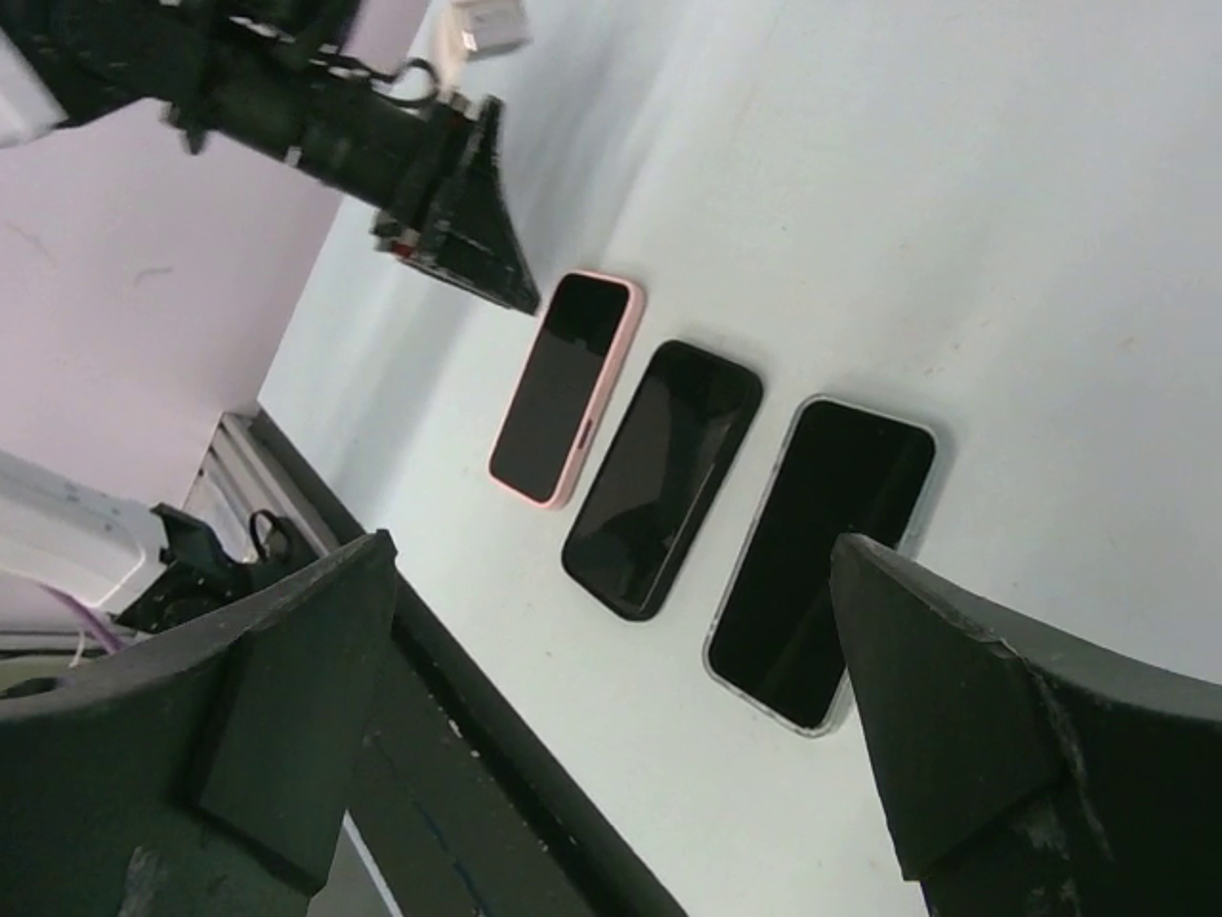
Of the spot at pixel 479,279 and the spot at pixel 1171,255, the spot at pixel 1171,255 is lower.
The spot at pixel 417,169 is 14.1 centimeters above the table.
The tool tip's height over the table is 22.3 centimeters.
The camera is 33.9 centimeters above the table.
